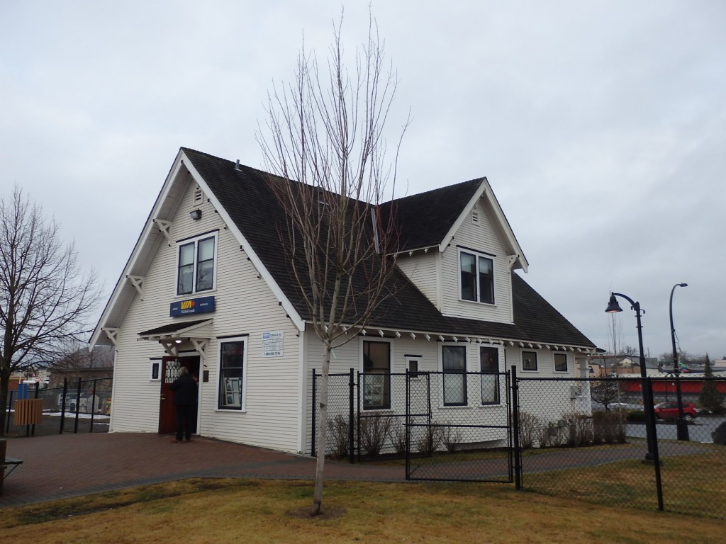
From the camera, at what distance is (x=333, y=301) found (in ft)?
29.5

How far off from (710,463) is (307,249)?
1144 centimetres

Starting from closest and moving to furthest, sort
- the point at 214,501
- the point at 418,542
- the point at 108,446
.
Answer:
the point at 418,542
the point at 214,501
the point at 108,446

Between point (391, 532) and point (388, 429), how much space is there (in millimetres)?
7346

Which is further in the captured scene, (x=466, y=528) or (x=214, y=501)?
(x=214, y=501)

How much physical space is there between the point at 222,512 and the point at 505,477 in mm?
5300

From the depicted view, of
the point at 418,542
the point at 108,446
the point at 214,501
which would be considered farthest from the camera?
the point at 108,446

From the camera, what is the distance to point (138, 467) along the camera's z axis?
12.4 metres

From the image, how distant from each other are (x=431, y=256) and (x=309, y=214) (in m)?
10.0

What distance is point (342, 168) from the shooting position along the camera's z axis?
946 centimetres

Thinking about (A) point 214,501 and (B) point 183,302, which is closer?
(A) point 214,501

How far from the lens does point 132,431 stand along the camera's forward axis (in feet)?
64.9

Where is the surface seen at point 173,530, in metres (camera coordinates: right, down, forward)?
(-2.37, 3.24, 7.75)

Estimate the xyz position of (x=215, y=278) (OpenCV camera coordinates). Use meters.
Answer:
(-4.18, 0.19, 17.61)

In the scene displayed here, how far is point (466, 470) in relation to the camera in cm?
1246

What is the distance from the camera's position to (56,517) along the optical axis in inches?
340

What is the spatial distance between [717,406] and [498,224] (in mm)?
9301

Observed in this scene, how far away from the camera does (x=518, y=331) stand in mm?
21484

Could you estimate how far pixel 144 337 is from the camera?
677 inches

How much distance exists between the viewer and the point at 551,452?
16469mm

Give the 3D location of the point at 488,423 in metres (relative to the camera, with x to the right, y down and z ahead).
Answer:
(3.83, 4.63, 18.84)

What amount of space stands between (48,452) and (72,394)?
1049 inches
